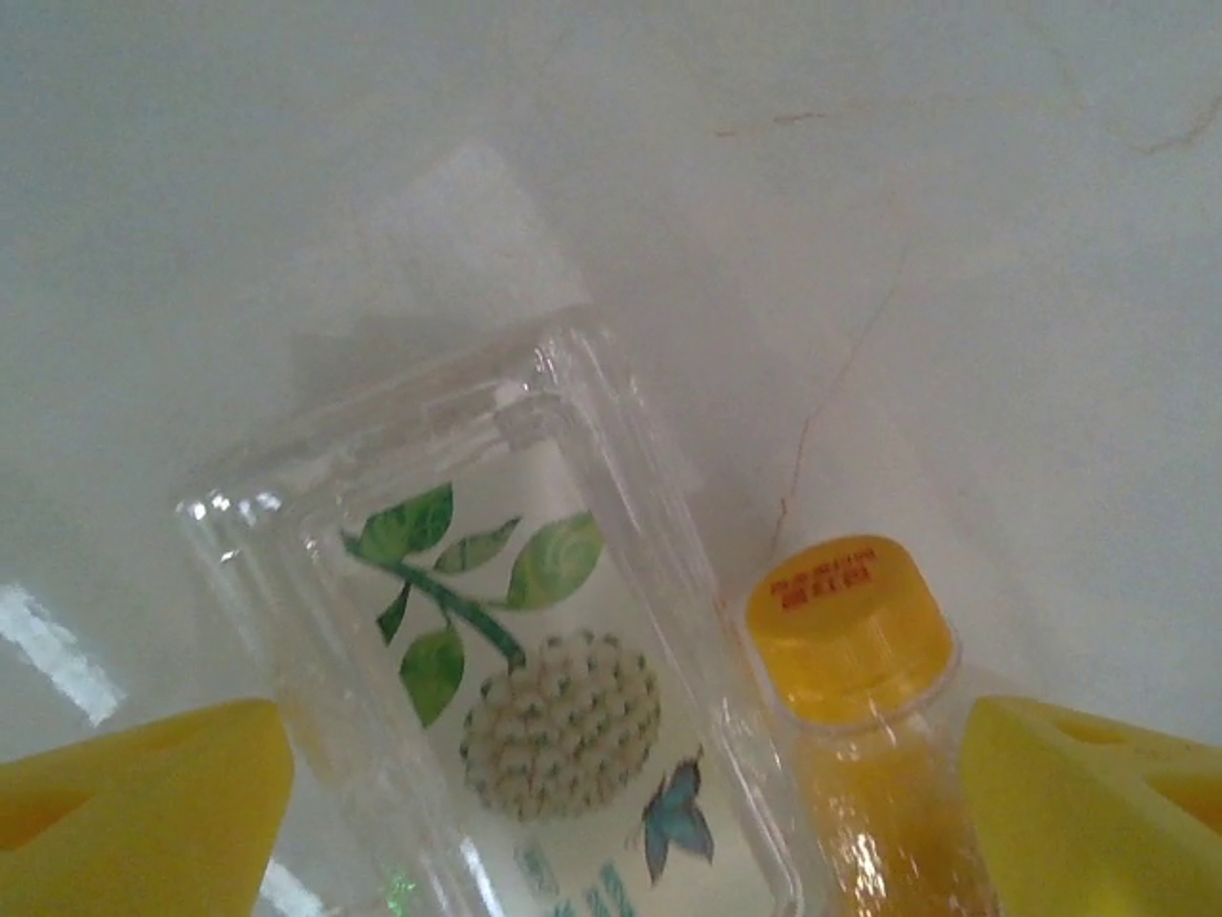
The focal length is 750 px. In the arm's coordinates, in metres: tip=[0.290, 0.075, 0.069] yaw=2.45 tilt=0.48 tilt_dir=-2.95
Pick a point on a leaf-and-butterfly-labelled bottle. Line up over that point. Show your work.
Leaf-and-butterfly-labelled bottle: at (535, 707)
Going straight down, the gripper lands at: (624, 736)
Error right in the image ≈ -0.013 m
Error up in the image ≈ 0.008 m
Image right, in the arm's axes = (cos(yaw), sin(yaw)) = (cos(2.45), sin(2.45)) = (-0.770, 0.638)
Image up, in the arm's axes = (-sin(yaw), cos(yaw)) = (-0.638, -0.770)
Move = error right × image right + error up × image up = -0.013 × (-0.770, 0.638) + 0.008 × (-0.638, -0.770) = (0.005, -0.014) m
Target = tip + move = (0.290, 0.075) + (0.005, -0.014) = (0.295, 0.061) m
Length of the move = √(0.005² + (-0.014)²) = 0.015 m
Lined up before moving (within 0.02 m)? 0.015 < 0.02, so yes
